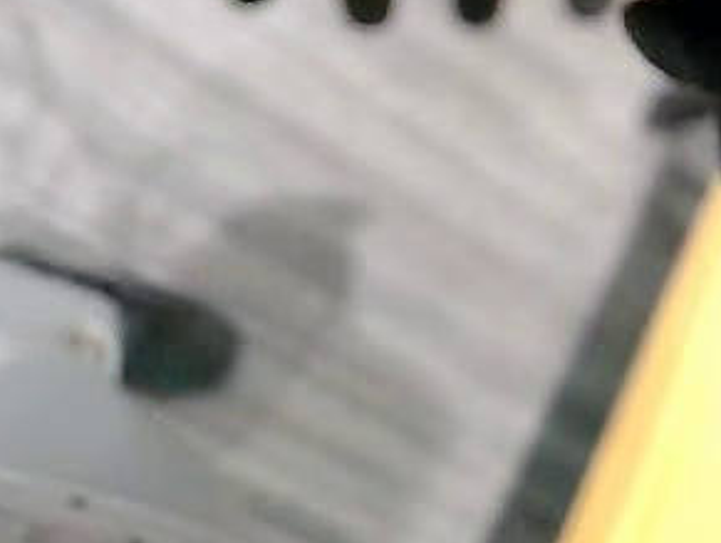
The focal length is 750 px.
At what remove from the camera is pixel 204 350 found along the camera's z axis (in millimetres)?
561

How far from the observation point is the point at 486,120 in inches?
24.58

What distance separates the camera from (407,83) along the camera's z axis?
0.602 metres

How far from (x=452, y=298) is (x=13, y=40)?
1.243ft

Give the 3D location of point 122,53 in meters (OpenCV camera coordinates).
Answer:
(-0.172, -0.159, 0.539)

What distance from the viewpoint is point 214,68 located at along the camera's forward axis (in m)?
0.556

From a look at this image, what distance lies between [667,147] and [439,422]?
0.327m

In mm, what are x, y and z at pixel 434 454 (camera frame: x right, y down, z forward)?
(61, 142, 616)

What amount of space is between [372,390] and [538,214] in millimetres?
205

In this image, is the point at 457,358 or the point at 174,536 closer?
the point at 174,536

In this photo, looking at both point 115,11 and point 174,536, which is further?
point 115,11

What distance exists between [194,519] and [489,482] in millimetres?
459

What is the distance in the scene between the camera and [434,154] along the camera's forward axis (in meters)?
0.610

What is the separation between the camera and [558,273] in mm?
647

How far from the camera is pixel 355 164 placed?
1.935ft

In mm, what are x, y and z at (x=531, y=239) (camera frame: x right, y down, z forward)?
(148, -28, 639)

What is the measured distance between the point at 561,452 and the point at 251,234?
318 mm

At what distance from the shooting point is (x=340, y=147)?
23.06 inches

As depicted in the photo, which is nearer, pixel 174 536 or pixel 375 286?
pixel 174 536

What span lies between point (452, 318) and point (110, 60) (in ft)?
1.079

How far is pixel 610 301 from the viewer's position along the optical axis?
0.663 meters
